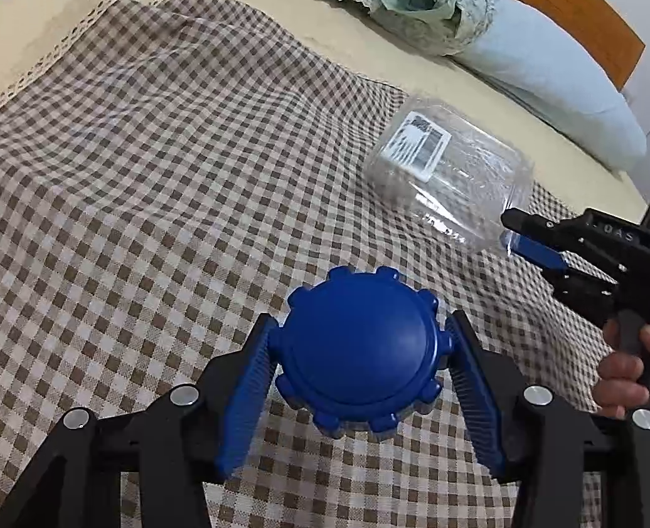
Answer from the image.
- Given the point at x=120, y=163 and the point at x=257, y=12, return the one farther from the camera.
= point at x=257, y=12
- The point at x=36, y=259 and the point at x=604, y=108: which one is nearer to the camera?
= point at x=36, y=259
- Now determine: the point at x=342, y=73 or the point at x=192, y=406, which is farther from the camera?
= point at x=342, y=73
